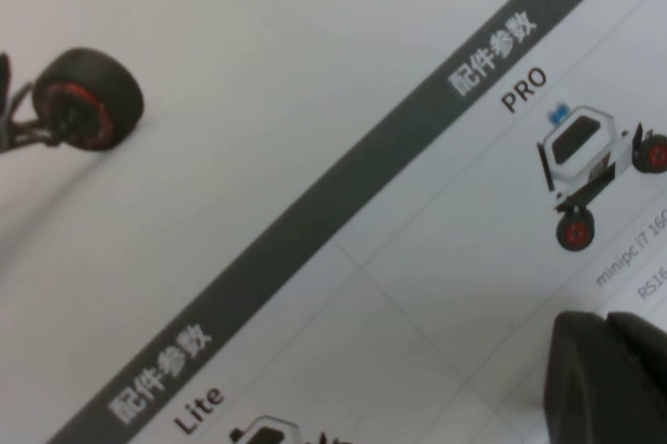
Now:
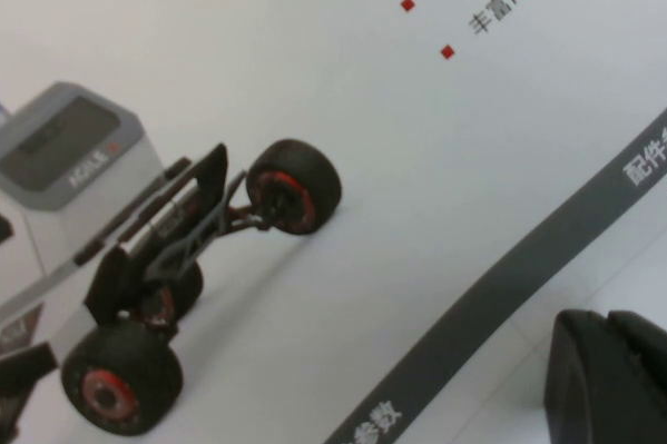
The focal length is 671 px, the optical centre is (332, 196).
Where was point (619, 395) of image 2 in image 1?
on the gripper
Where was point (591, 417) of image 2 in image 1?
on the gripper
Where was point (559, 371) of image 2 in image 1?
on the gripper
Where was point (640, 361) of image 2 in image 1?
on the gripper
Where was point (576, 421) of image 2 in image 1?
on the gripper
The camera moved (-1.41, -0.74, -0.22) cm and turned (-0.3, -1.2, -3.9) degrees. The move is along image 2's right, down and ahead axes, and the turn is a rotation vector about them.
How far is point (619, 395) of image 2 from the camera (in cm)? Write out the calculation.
Match in image 1: it moves with the camera, so can't triangulate
Depth by eye ~ 8.2 cm
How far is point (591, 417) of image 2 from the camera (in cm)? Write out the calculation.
Match in image 1: it moves with the camera, so can't triangulate
Depth by eye ~ 7.9 cm
